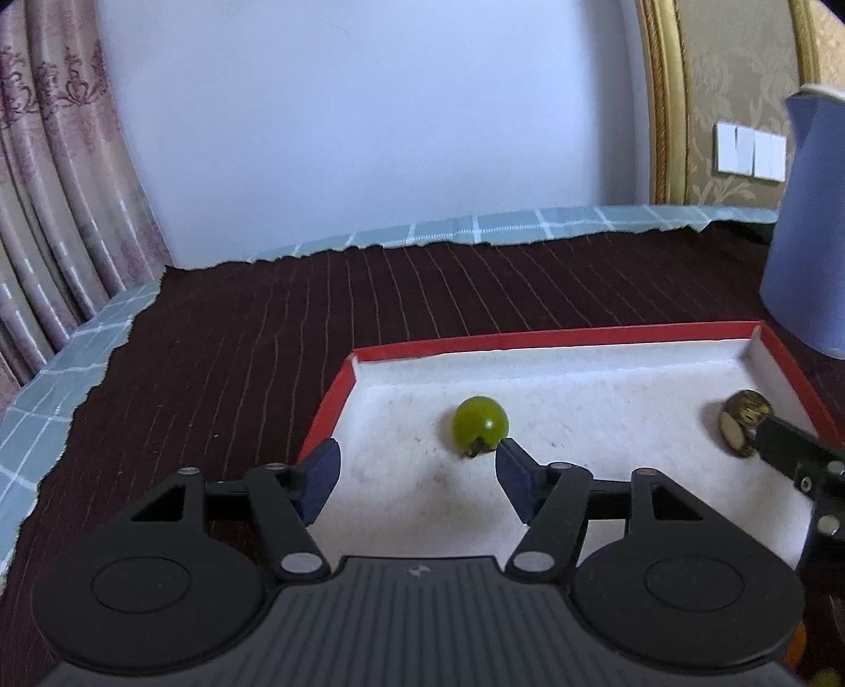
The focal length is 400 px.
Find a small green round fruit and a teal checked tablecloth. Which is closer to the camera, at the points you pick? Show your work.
Small green round fruit: pixel (481, 427), depth: about 21.5 cm
Teal checked tablecloth: pixel (476, 228), depth: about 51.1 cm
Depths: 21.5 < 51.1
Answer: small green round fruit
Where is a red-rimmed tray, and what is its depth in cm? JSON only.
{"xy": [528, 339], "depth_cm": 25.3}
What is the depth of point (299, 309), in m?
0.405
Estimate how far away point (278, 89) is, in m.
0.658
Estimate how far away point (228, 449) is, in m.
0.264
